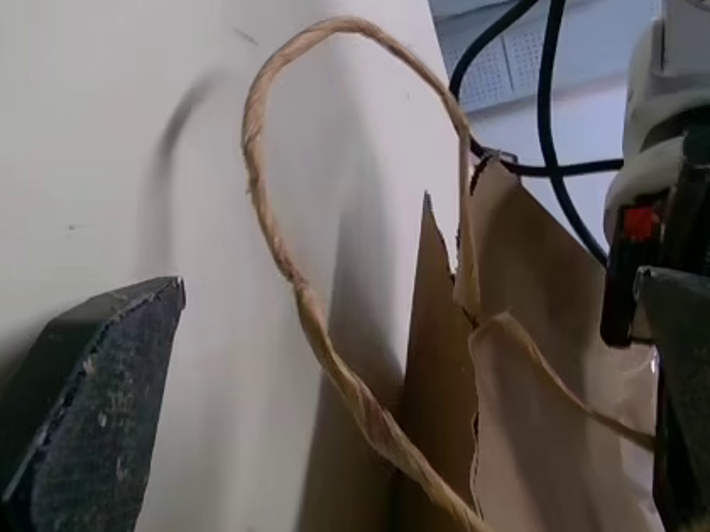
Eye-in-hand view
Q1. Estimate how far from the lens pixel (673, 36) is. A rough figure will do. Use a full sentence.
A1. From the viewpoint of this photo, pixel (673, 36) is 21 centimeters away.

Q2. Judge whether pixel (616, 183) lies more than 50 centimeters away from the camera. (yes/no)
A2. no

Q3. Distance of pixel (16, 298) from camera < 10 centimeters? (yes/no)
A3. yes

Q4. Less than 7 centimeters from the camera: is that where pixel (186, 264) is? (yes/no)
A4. no

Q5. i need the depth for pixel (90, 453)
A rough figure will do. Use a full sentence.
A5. In camera coordinates, pixel (90, 453) has a depth of 7 centimeters.

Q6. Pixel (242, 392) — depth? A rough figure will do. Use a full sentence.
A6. The depth of pixel (242, 392) is 13 centimeters.

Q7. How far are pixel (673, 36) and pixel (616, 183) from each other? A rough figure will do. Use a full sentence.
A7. Measured point to point, pixel (673, 36) and pixel (616, 183) are 5 centimeters apart.

